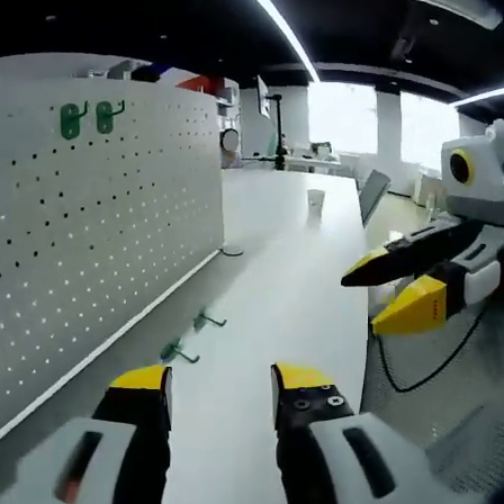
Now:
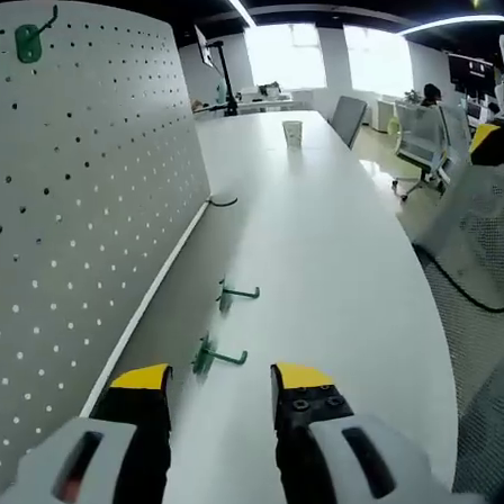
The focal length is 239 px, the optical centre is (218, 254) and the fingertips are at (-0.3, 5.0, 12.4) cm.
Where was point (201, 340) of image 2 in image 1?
[173, 341]
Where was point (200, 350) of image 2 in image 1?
[170, 346]
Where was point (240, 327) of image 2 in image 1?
[202, 341]
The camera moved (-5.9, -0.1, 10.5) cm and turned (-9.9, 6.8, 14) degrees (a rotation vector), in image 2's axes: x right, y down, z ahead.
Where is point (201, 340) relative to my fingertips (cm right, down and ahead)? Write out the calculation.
Same point in image 1: (173, 341)
Lens distortion: small
With the camera's turn undone = (173, 341) rotated by (9.9, -6.8, -14) degrees = (163, 310)
Shift in x = 163 − 201 = -38 px
Pixels from centre = 163 − 218 = -55 px
Depth = (focal length × move right − pixels from centre × move ahead) ÷ shift = (239 × (-5.9) − (-55) × 10.5) ÷ (-38) = (-1410.1 − (-577.5)) ÷ (-38) = -832.6 ÷ (-38) = 21.9 cm
Right of the camera ≈ -1.7 cm
Down from the camera ≈ 8.2 cm
Offset = (right, down, depth) − fingertips = (-1.7, 8.2, 21.9) − (-0.3, 5.0, 12.4) = (-1.4, 3.2, 9.5) cm
Would the fingertips close on that exact spot? no
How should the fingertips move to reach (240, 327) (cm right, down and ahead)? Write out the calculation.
Same point in image 1: (202, 341)
Lens distortion: small
With the camera's turn undone = (202, 341) rotated by (9.9, -6.8, -14) degrees = (191, 302)
Shift in x = 191 − 240 = -49 px
Pixels from centre = 191 − 218 = -27 px
Depth = (focal length × move right − pixels from centre × move ahead) ÷ shift = (239 × (-5.9) − (-27) × 10.5) ÷ (-49) = (-1410.1 − (-283.5)) ÷ (-49) = -1126.6 ÷ (-49) = 23.0 cm
Right of the camera ≈ 2.1 cm
Down from the camera ≈ 7.3 cm
Offset = (right, down, depth) − fingertips = (2.1, 7.3, 23.0) − (-0.3, 5.0, 12.4) = (2.4, 2.3, 10.6) cm
Would the fingertips close on that exact spot? no
